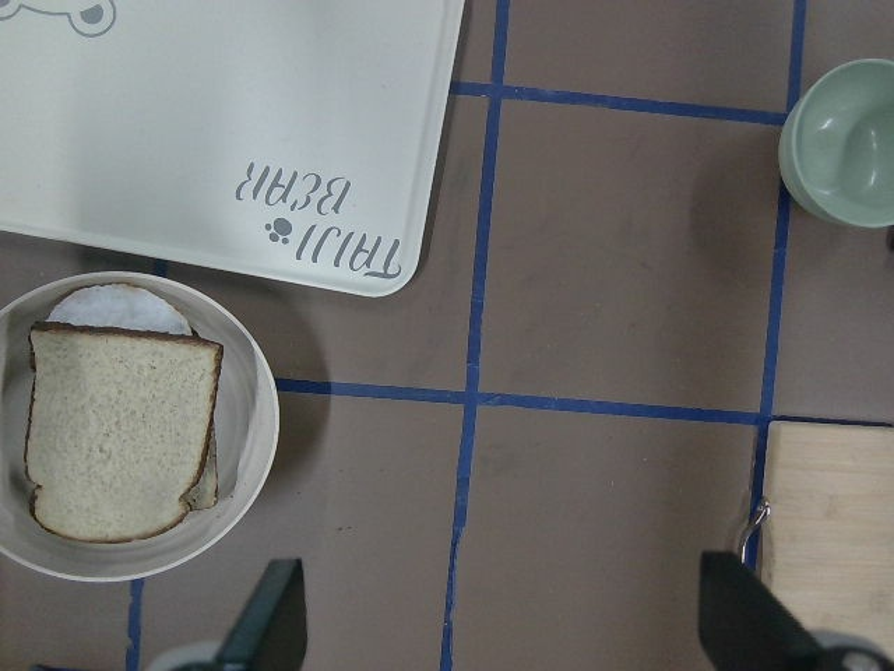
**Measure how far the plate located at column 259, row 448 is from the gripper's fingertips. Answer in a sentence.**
The distance separating the plate from the fingertips is 36.7 cm.

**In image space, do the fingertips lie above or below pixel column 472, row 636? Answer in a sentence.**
The fingertips appear above pixel column 472, row 636 in the image.

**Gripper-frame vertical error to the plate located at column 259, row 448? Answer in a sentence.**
The up/down move of the end effector in its own frame that lines it up with the plate located at column 259, row 448 is 6.4 cm down.

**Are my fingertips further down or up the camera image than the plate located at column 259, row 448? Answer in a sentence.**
In the camera image, the fingertips appear further down.

